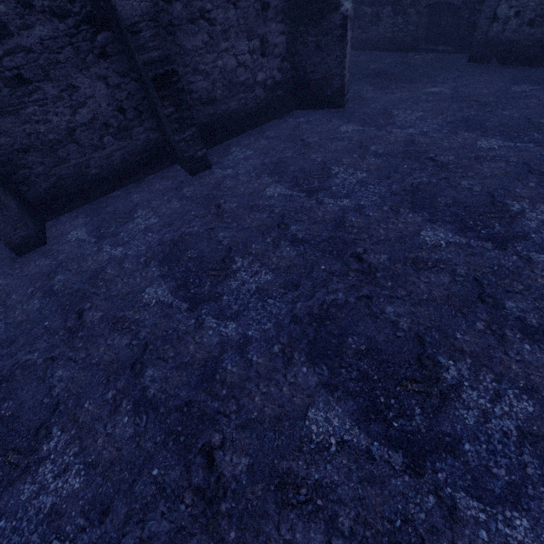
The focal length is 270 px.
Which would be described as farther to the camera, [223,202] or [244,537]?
[223,202]

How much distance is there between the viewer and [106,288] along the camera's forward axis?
490 cm

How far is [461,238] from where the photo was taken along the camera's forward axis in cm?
423

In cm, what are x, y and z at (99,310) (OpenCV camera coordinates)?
(-289, 65, 456)

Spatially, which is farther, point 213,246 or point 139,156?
point 139,156

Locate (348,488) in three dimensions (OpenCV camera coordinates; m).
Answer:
(0.70, 1.99, 2.51)

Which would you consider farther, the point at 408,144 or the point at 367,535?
the point at 408,144

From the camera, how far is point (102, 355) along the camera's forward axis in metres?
3.95

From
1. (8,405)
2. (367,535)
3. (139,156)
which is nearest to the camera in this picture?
(367,535)

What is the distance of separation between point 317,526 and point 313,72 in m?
10.1

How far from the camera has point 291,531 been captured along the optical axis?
7.81 feet

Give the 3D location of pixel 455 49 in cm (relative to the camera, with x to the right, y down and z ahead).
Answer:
(678, -823, 1007)

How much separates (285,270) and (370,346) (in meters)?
1.74

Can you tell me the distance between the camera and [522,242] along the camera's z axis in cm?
398

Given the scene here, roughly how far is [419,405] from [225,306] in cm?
274

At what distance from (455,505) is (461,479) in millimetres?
214

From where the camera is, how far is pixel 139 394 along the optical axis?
3.46 metres

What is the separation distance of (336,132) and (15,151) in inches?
301

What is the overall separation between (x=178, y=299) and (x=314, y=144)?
5436 millimetres

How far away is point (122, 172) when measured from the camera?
24.0 feet

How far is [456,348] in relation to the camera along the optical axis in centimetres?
315

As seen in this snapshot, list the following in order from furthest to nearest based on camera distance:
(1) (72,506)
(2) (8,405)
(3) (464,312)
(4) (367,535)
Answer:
(2) (8,405) > (3) (464,312) > (1) (72,506) > (4) (367,535)

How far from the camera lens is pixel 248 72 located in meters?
7.70
